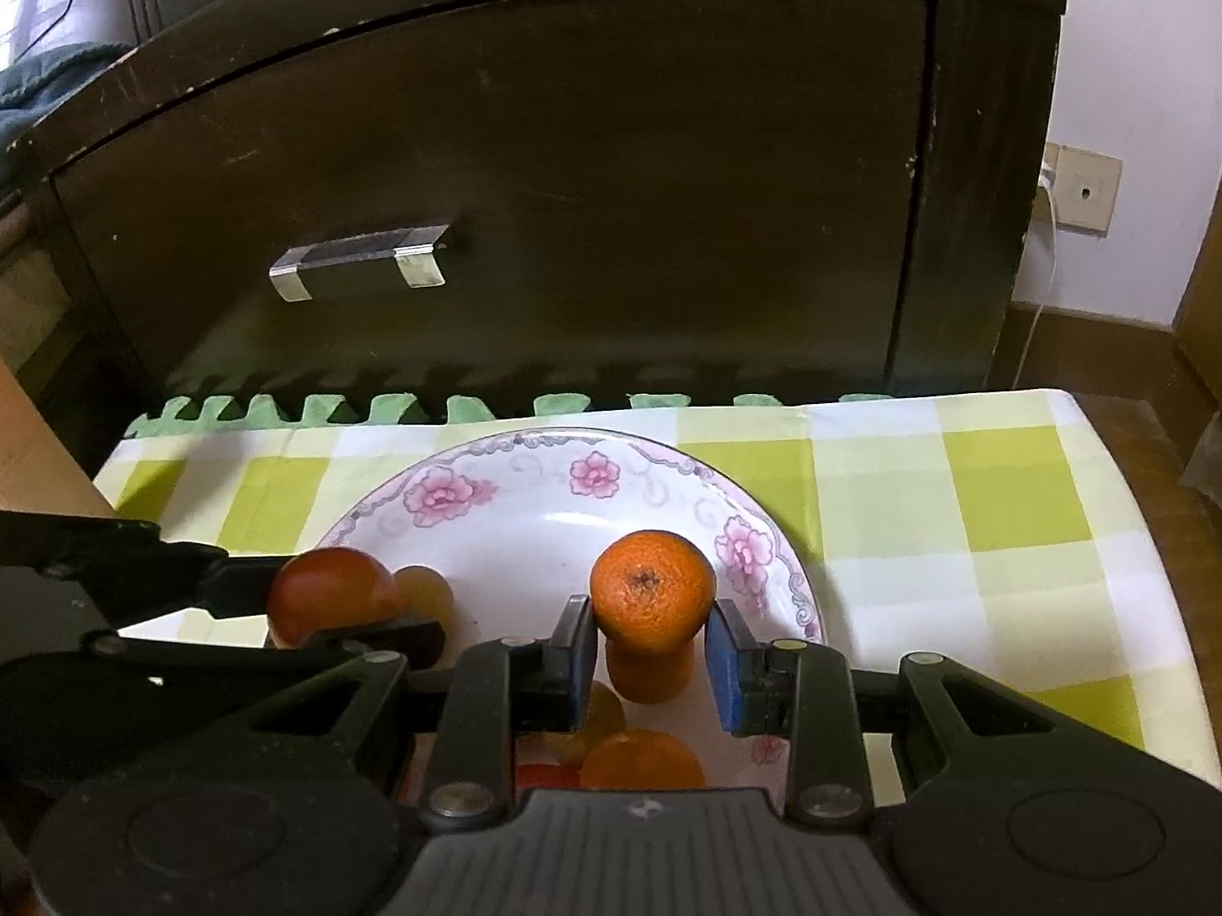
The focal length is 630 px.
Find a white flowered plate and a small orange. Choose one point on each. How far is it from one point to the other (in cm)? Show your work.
White flowered plate: pixel (514, 515), depth ≈ 23.5 cm
Small orange: pixel (650, 584), depth ≈ 13.6 cm
Offset across the image ≈ 5.1 cm
Depth offset = 23.5 − 13.6 = 9.9 cm
Distance = √(offset across the image² + depth offset²) = √(5.1² + 9.9²) = 11.1 cm
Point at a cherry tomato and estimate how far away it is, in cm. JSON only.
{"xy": [323, 588], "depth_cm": 16.1}
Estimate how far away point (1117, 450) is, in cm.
61.1
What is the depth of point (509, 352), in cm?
28.2
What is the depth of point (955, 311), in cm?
23.0
